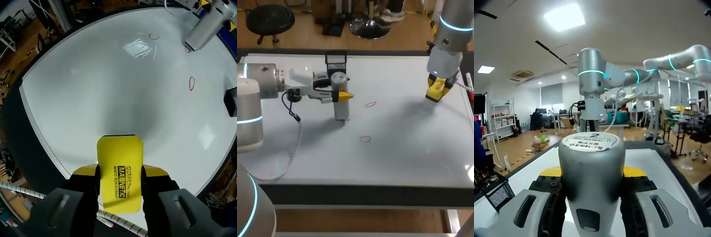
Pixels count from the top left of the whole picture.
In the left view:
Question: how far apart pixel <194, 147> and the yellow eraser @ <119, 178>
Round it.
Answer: 0.19 m

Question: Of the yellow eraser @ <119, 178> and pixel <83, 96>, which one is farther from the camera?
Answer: pixel <83, 96>

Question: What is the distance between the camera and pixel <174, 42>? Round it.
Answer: 0.20 m

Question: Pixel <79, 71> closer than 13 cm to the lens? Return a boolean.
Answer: false

